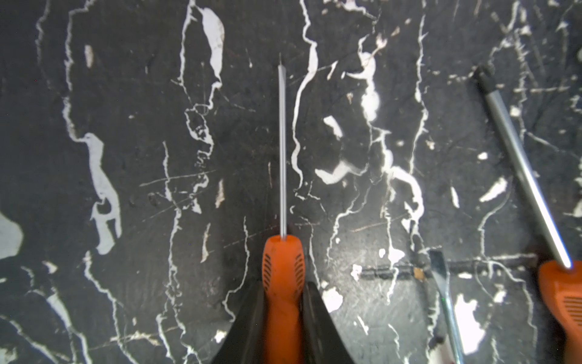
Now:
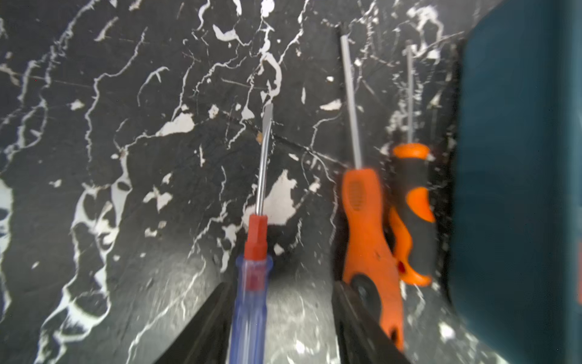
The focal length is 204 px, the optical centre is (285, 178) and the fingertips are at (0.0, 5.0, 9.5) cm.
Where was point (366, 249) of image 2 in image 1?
out of view
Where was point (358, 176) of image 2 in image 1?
[580, 286]
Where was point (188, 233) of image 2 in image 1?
out of view
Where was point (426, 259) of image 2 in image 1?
out of view
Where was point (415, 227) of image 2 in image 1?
out of view
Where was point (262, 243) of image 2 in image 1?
out of view
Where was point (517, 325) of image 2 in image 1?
out of view
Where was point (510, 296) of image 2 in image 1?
out of view
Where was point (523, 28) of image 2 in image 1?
out of view
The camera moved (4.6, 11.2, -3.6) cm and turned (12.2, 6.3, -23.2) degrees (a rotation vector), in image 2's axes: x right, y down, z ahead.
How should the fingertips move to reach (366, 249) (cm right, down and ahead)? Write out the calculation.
Match in image 1: out of view, so can't triangulate
Depth ~ 11.3 cm
Right of the camera ~ 4.5 cm
Down from the camera ~ 3.7 cm
Offset = (right, down, depth) - fingertips = (4.5, 3.7, 11.3) - (0.0, 5.0, 9.5) = (4.5, -1.3, 1.8) cm
If I closed now, would that point be between the fingertips? no
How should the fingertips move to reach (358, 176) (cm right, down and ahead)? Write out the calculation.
Match in image 1: (580, 286)
Lens distortion: small
Without the rotation = (580, 286) rotated by (-12.2, -6.3, 23.2) degrees = (495, 446)
Shift in y = 446 - 176 = 270 px
Pixels from centre = 446 - 178 = 268 px
Depth = (focal length * move down - pixels from centre * move ahead) / shift = (204 * 11.2 - 268 * (-3.6)) / 270 = (2284.8 - (-964.8)) / 270 = 3249.6 / 270 = 12.0 cm
Right of the camera = (x - centre x) * depth / focal length = (358 - 285) * 12.0 / 204 = 4.3 cm
Down from the camera = (y - centre y) * depth / focal length = (176 - 178) * 12.0 / 204 = -0.1 cm
Offset = (right, down, depth) - fingertips = (4.3, -0.1, 12.0) - (0.0, 5.0, 9.5) = (4.3, -5.1, 2.5) cm
If I closed now, would that point be between the fingertips? no
